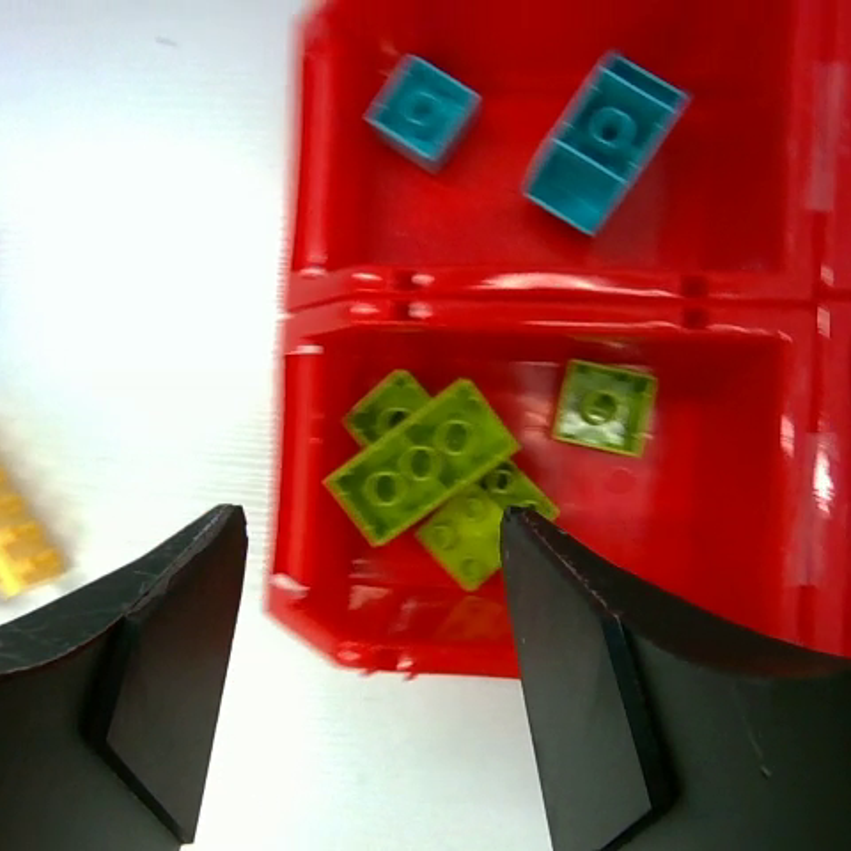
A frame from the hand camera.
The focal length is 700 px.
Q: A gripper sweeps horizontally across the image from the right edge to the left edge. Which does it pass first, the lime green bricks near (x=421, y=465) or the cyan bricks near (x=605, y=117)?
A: The cyan bricks.
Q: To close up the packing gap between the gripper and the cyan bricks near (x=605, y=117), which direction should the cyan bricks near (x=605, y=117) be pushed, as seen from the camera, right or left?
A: Left.
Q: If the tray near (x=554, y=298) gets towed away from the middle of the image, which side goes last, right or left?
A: Left.
